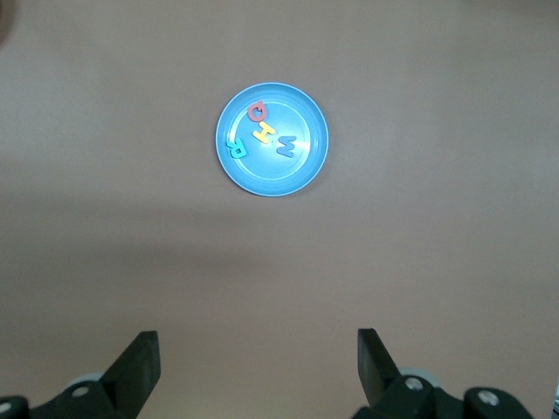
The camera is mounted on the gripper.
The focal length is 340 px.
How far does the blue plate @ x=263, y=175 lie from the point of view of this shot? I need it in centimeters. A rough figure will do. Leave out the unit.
62
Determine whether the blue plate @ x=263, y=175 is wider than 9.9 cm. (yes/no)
yes
